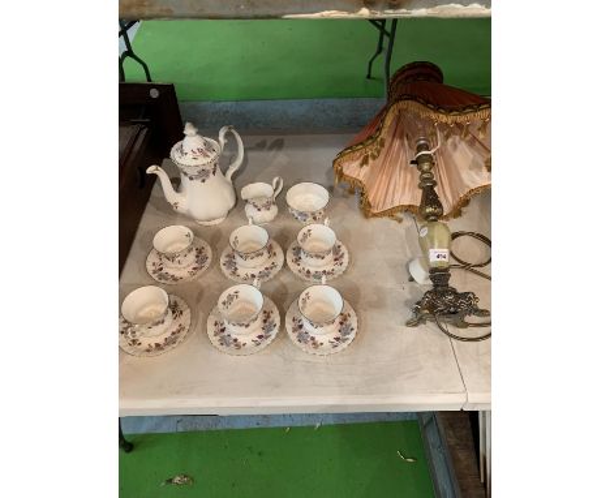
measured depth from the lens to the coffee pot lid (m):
1.72
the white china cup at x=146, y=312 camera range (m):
1.66
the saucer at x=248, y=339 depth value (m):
1.59
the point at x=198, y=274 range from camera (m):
1.72
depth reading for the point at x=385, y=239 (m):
1.78
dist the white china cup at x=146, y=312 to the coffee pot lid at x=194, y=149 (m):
0.32
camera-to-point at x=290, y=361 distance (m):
1.58
